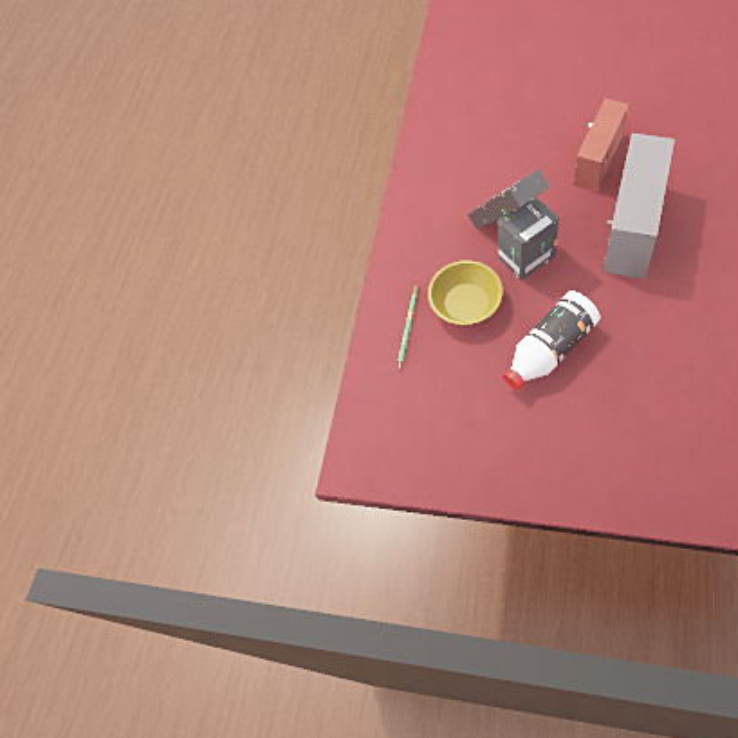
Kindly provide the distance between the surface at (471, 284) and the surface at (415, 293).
87 millimeters.
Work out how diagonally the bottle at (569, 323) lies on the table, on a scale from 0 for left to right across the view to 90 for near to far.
44 degrees.
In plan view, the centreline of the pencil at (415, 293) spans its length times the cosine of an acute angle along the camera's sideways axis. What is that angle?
78 degrees.
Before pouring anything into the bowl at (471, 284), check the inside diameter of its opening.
102 millimeters.
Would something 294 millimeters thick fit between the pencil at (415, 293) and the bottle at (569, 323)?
Nope.
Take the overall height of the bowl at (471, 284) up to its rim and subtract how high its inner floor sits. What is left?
31 millimeters.
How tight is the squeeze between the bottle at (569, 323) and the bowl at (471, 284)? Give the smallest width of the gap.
60 millimeters.
